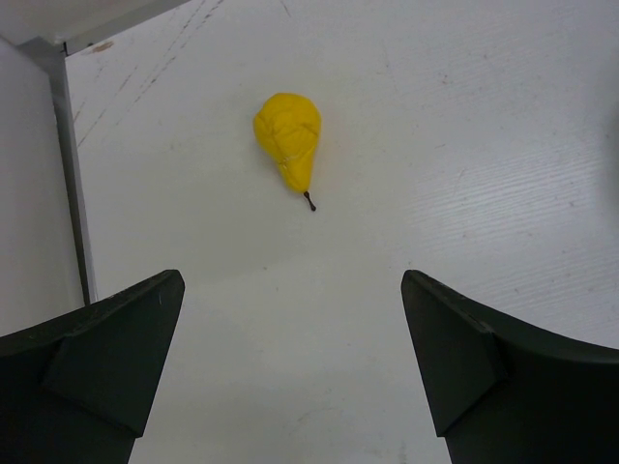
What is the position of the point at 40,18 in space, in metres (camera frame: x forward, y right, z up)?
(0.478, -0.336, 0.280)

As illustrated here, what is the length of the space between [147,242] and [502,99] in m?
0.39

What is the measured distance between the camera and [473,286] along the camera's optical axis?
0.34 meters

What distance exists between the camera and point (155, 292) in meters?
0.12

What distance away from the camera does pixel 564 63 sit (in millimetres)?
344

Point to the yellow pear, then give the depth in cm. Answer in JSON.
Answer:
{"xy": [288, 135], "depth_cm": 34.0}

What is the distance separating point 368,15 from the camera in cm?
39.5

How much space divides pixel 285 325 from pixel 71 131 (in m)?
0.37

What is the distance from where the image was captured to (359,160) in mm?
377

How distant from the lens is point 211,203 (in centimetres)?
40.9

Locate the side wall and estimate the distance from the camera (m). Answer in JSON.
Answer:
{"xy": [29, 174], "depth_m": 0.473}

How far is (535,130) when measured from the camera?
0.34 m

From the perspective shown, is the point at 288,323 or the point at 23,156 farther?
the point at 23,156

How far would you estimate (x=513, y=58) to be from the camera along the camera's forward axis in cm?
35.5

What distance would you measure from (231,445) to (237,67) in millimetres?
401

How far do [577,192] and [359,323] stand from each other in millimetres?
226

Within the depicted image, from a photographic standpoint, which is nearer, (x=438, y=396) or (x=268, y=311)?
(x=438, y=396)

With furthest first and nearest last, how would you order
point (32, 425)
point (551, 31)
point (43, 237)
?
point (43, 237), point (551, 31), point (32, 425)

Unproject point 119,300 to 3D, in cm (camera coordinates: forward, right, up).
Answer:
(10.8, -5.3, -1.8)
